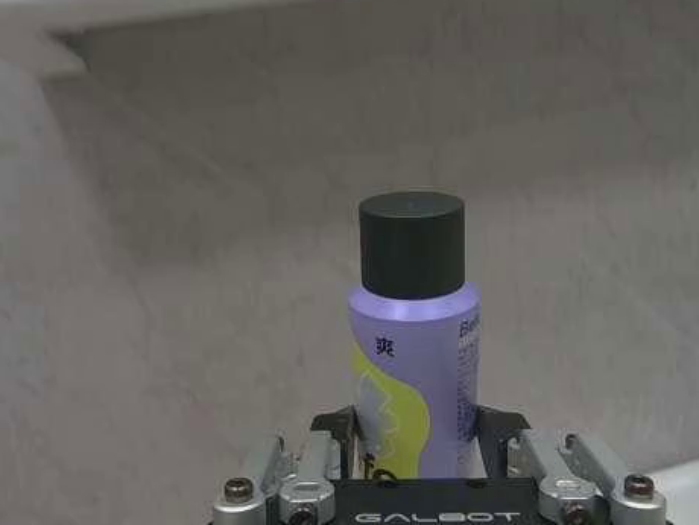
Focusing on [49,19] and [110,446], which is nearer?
[49,19]

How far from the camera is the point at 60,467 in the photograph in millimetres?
410

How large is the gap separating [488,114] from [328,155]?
114 millimetres

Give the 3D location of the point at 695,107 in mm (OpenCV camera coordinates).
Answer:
(254, -114, 429)

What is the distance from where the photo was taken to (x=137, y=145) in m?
0.391

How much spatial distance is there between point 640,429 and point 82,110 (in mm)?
462

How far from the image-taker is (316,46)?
0.395 metres

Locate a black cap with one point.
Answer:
(414, 244)

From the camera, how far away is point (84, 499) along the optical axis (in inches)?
16.34

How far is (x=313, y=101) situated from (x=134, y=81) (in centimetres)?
11.2

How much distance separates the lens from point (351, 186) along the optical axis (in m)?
0.409

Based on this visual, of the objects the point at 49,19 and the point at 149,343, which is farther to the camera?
the point at 149,343

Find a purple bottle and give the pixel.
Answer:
(417, 375)

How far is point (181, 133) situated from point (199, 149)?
15mm

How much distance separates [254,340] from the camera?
1.359ft

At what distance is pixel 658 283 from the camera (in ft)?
1.453

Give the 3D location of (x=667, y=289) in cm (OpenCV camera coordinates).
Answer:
(24.5, 2.1, 44.5)

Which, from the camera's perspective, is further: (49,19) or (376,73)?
(376,73)

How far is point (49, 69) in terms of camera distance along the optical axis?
373 mm
